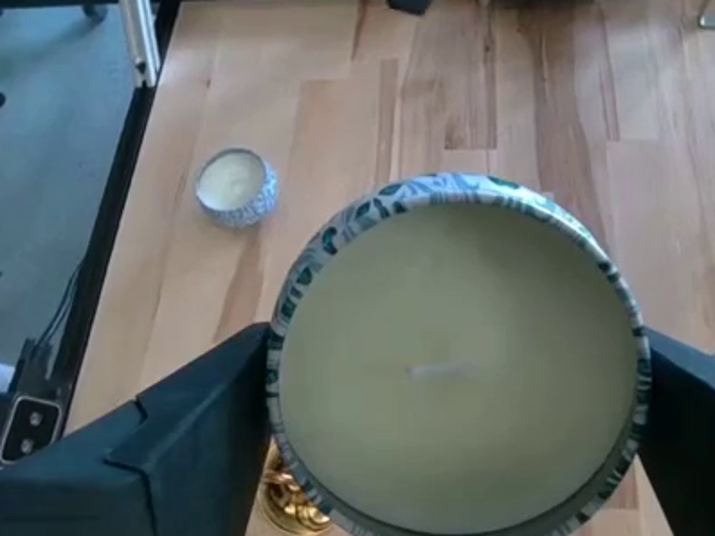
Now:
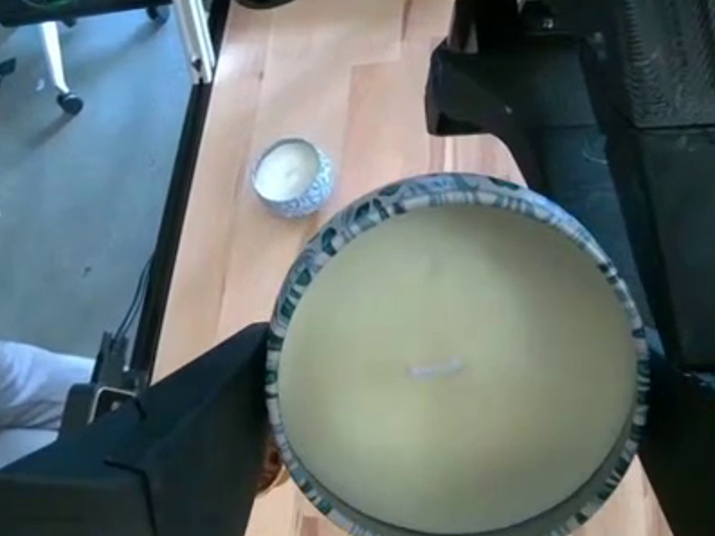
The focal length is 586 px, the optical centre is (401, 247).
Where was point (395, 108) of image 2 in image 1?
[342, 125]
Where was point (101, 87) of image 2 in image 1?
[27, 82]
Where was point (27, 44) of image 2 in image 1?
out of view
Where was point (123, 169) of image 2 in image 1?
[47, 170]
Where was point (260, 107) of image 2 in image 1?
[205, 114]
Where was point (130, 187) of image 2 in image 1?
[54, 190]
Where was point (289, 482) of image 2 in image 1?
hidden
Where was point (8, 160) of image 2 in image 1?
out of view
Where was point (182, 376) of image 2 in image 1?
on the gripper
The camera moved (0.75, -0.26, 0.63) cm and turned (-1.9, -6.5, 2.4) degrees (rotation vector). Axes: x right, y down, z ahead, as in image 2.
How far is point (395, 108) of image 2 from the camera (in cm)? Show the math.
Match in image 1: (342, 125)
Lens distortion: small
Corrected for the turn = (342, 125) rotated by (1.9, 6.5, -2.4) degrees = (403, 106)
Disparity in x = 403 − 395 = 8 px, too small to triangulate
Depth ≈ 50.6 cm
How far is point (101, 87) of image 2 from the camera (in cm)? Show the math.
Match in image 1: (27, 82)
Lens distortion: small
Corrected for the turn = (27, 82) rotated by (1.9, 6.5, -2.4) degrees = (105, 86)
Disparity in x = 105 − 101 = 4 px, too small to triangulate
Depth ≈ 181.3 cm
